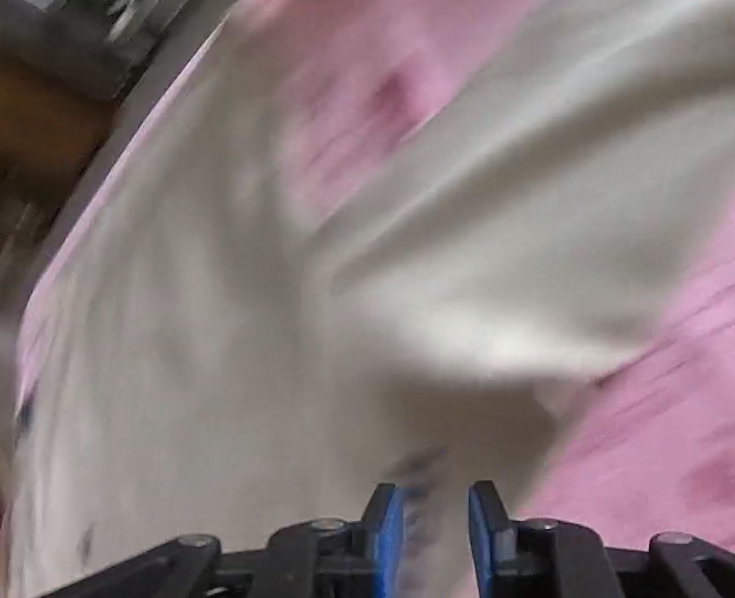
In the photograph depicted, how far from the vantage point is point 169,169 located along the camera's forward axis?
49.0 centimetres

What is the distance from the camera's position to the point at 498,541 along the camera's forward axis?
0.322 feet

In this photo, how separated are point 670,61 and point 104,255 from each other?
494mm

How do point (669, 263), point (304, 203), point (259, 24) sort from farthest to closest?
1. point (259, 24)
2. point (304, 203)
3. point (669, 263)

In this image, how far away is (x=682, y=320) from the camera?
0.552 feet

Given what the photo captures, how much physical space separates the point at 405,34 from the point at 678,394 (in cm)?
24.8

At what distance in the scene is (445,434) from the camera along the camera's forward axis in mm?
213

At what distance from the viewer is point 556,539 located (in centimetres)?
8.9

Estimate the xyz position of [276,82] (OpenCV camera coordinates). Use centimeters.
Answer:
(-6.6, -15.1, 40.6)

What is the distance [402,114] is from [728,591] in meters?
0.27

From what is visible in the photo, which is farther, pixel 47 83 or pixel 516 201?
pixel 47 83

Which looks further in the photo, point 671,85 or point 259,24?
point 259,24

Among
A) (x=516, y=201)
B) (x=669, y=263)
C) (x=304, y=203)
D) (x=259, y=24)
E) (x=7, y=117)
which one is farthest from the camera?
(x=7, y=117)

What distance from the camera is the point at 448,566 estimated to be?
193 mm

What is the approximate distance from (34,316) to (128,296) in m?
0.32

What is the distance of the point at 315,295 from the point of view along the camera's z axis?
29.1 centimetres

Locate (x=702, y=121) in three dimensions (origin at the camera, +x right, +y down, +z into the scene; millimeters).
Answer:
(114, -65, 184)

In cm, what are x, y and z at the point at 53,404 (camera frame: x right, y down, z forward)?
(-29.9, 9.1, 51.7)

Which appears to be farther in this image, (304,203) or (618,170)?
(304,203)

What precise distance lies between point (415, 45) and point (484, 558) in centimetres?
28.0

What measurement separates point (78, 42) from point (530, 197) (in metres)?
2.35

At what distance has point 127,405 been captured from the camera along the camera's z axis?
39.8 cm

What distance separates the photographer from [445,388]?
0.22 metres
